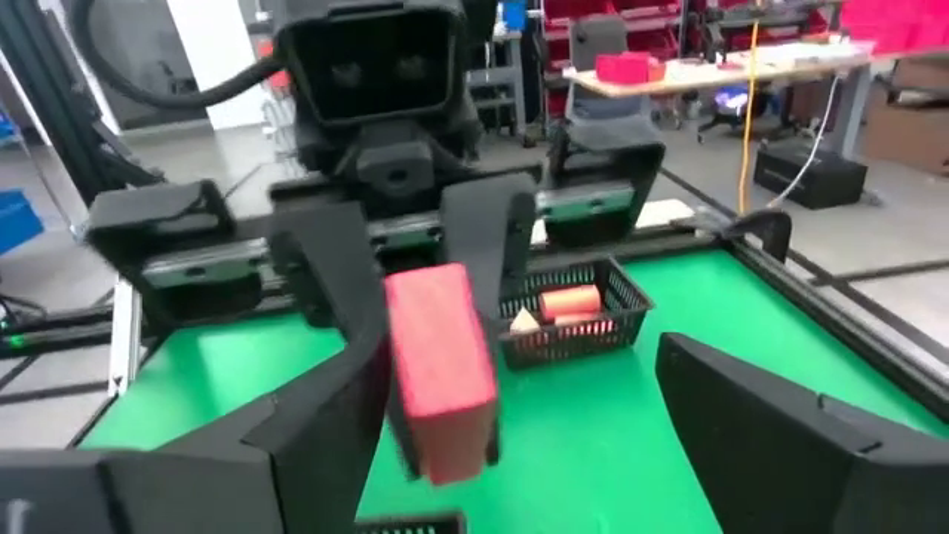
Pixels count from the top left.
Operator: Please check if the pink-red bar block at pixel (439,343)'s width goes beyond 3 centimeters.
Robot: No
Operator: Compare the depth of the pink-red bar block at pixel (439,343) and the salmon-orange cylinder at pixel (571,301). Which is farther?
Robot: The salmon-orange cylinder is further.
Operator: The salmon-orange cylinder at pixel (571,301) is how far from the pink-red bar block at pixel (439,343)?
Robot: Roughly 41.8 centimeters in a straight line.
